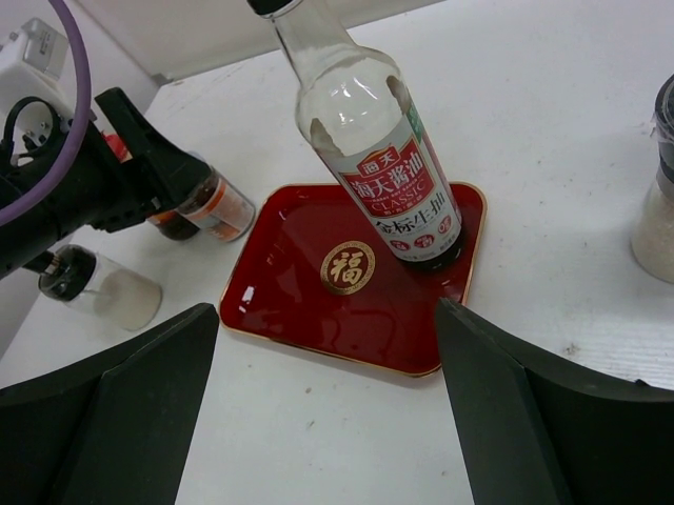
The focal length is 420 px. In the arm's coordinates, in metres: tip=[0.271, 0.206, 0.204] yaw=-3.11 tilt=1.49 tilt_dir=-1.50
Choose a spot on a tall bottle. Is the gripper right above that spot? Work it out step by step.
Tall bottle: at (356, 116)
Spot straight below the gripper: (457, 417)
Gap right in the image ≈ 0.014 m (measured parallel to the ground, though from here the point appears left of the landing spot)
Gap up in the image ≈ 0.112 m
Image right, in the arm's axes = (cos(yaw), sin(yaw)) = (cos(-3.11), sin(-3.11)) = (-1.000, -0.032)
Image up, in the arm's axes = (-sin(yaw), cos(yaw)) = (0.032, -1.000)
Move = gap right × image right + gap up × image up = 0.014 × (-1.000, -0.032) + 0.112 × (0.032, -1.000) = (-0.010, -0.112) m
Target = tip + move = (0.271, 0.206) + (-0.010, -0.112) = (0.261, 0.094) m
Distance to move = √((-0.010)² + (-0.112)²) = 0.112 m
Lined up (within 0.02 m)? 0.112 ≥ 0.02, so no
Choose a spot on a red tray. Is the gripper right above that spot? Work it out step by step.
Red tray: at (281, 299)
Spot straight below the gripper: (457, 417)
Gap right in the image ≈ -0.146 m
Gap up in the image ≈ 0.127 m
Image right, in the arm's axes = (cos(yaw), sin(yaw)) = (cos(-3.11), sin(-3.11)) = (-1.000, -0.032)
Image up, in the arm's axes = (-sin(yaw), cos(yaw)) = (0.032, -1.000)
Move = gap right × image right + gap up × image up = -0.146 × (-1.000, -0.032) + 0.127 × (0.032, -1.000) = (0.150, -0.122) m
Target = tip + move = (0.271, 0.206) + (0.150, -0.122) = (0.421, 0.084) m
Distance to move = √(0.150² + (-0.122)²) = 0.193 m
Lined up (within 0.02 m)? 0.193 ≥ 0.02, so no
